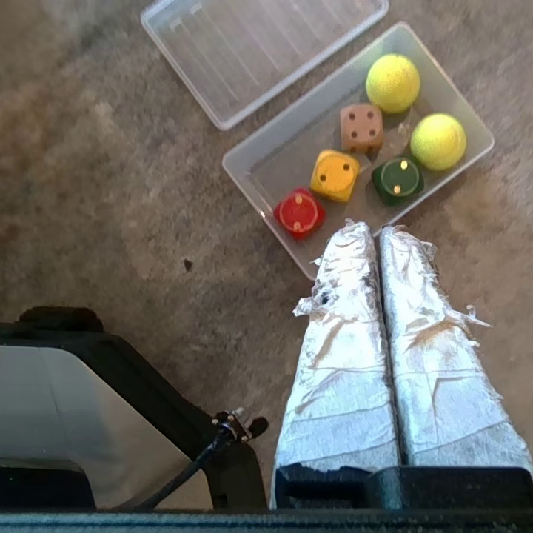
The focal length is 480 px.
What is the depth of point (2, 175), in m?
0.627
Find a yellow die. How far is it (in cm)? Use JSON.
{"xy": [337, 167], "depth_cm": 56.6}
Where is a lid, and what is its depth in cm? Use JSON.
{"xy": [241, 45], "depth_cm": 61.9}
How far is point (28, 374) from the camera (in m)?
0.374
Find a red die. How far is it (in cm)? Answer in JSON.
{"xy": [297, 212], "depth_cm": 57.0}
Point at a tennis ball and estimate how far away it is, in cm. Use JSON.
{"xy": [393, 82], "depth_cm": 55.4}
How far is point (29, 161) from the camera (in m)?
0.626
